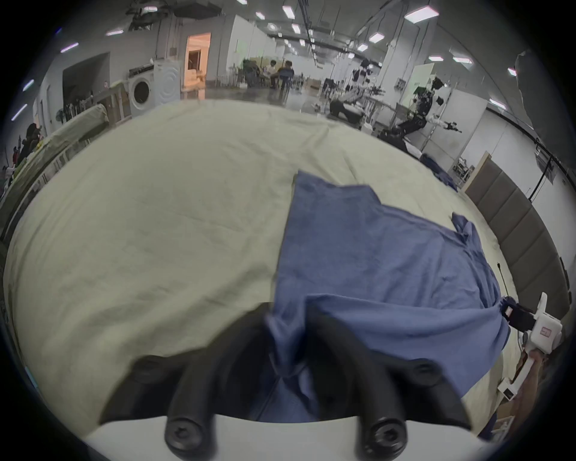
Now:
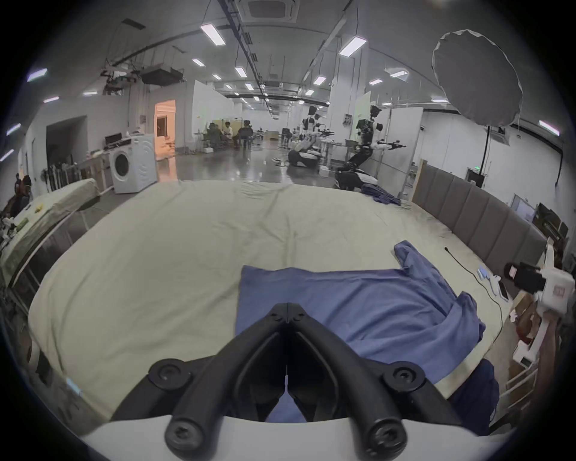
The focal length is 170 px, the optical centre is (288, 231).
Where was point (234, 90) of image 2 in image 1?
[278, 30]
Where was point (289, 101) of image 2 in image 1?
[338, 52]
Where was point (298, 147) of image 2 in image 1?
[342, 98]
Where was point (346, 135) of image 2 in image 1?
[397, 100]
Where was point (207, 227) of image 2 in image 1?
[216, 147]
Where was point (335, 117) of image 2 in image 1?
[387, 78]
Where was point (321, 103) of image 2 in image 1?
[373, 63]
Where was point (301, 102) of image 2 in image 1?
[351, 56]
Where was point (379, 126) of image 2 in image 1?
[439, 100]
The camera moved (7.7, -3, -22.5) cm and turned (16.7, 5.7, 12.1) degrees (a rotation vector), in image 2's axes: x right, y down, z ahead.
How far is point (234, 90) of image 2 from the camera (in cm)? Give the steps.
Match in image 1: (278, 30)
Lens distortion: too large to triangulate
Depth by eye: about 561.3 cm
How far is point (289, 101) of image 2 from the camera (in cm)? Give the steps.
Match in image 1: (338, 52)
Lens distortion: too large to triangulate
Depth by eye: about 588.0 cm
